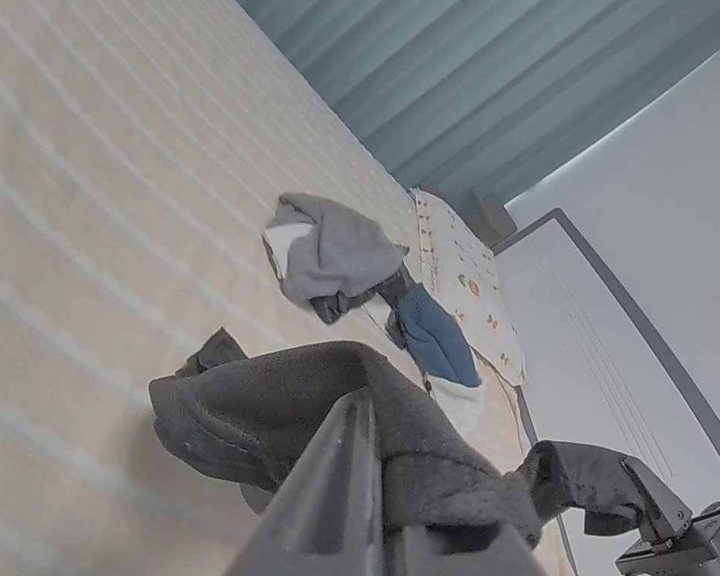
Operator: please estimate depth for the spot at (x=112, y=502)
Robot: Around 0.262 m.
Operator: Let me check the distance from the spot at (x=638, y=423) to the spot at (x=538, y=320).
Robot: Around 0.491 m.
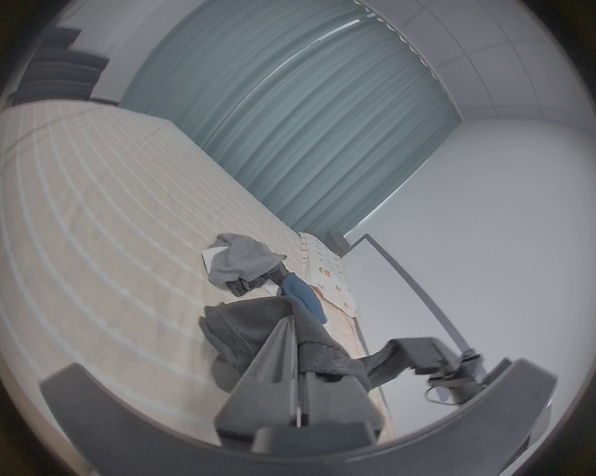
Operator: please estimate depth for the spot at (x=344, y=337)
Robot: Around 0.710 m.
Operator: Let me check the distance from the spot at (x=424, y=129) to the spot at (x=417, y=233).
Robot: Around 1.318 m.
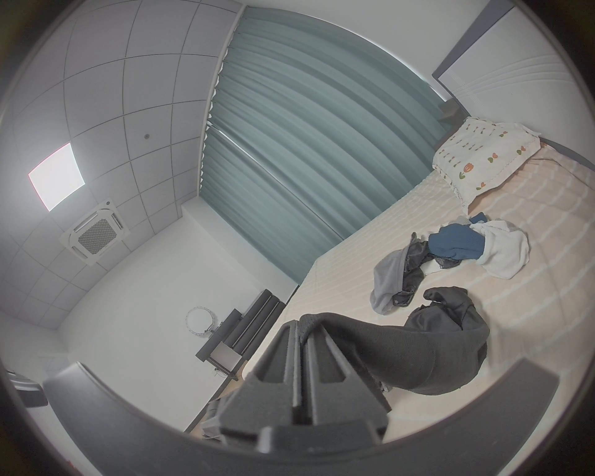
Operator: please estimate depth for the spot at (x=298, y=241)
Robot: Around 2.391 m.
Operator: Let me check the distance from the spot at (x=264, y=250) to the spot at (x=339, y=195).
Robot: Around 1.902 m.
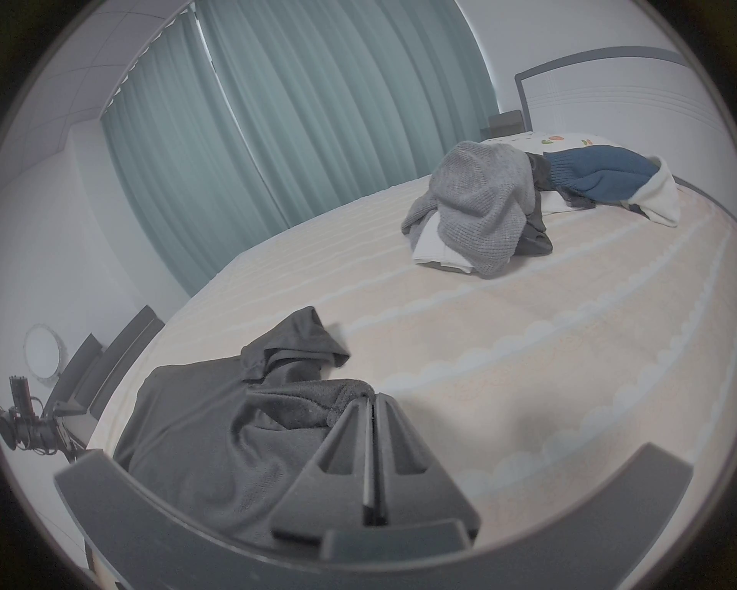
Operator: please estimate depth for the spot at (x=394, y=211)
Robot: Around 0.510 m.
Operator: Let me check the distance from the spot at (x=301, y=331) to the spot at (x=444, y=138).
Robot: Around 1.509 m.
